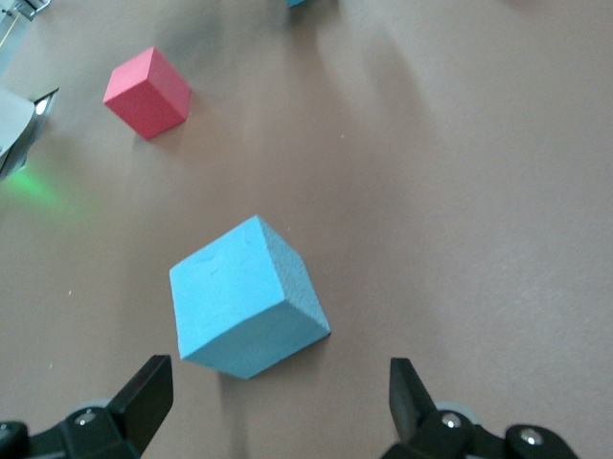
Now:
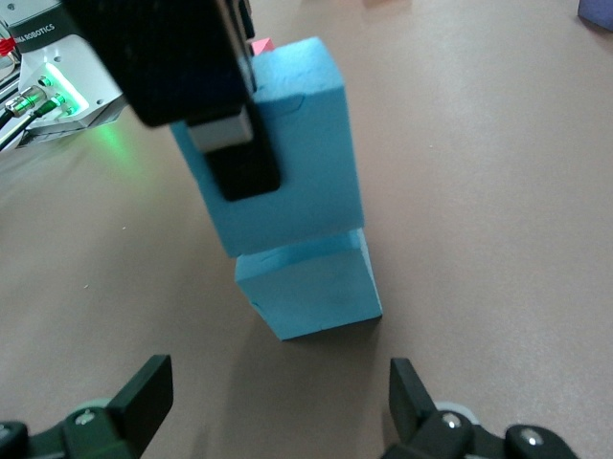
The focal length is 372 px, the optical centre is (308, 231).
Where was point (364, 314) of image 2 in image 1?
[316, 335]
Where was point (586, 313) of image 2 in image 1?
[502, 288]
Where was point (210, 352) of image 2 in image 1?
[188, 404]
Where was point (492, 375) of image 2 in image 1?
[434, 367]
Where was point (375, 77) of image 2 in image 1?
[278, 63]
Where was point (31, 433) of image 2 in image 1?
on the gripper
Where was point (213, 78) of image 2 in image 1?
moved
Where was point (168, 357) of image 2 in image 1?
on the gripper
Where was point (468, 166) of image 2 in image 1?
[382, 153]
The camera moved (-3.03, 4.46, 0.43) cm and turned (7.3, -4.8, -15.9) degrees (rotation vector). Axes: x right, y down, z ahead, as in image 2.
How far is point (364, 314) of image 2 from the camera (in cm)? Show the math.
In image 1: (316, 335)
Lens distortion: small
Without the rotation = (316, 335) rotated by (-7.3, 4.8, 15.9) degrees = (311, 390)
Shift in y = 390 - 314 = 76 px
Pixels from centre = 390 - 231 = 159 px
Depth = (focal length * move down - pixels from centre * move ahead) / shift = (372 * 4.46 - 159 * 0.43) / 76 = (1659.12 - 68.37) / 76 = 1590.75 / 76 = 20.9 cm
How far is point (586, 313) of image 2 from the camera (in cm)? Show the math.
In image 1: (502, 288)
Lens distortion: small
Without the rotation = (502, 288) rotated by (-7.3, 4.8, 15.9) degrees = (519, 402)
Shift in y = 402 - 313 = 89 px
Pixels from centre = 402 - 231 = 171 px
Depth = (focal length * move down - pixels from centre * move ahead) / shift = (372 * 4.46 - 171 * 0.43) / 89 = (1659.12 - 73.53) / 89 = 1585.59 / 89 = 17.8 cm
